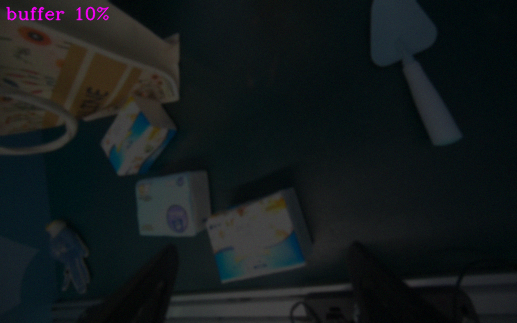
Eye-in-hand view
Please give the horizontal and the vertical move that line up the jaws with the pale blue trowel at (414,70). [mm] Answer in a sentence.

Adjust 195mm right and 72mm up.

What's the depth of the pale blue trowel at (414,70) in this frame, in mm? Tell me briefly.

229mm or so.

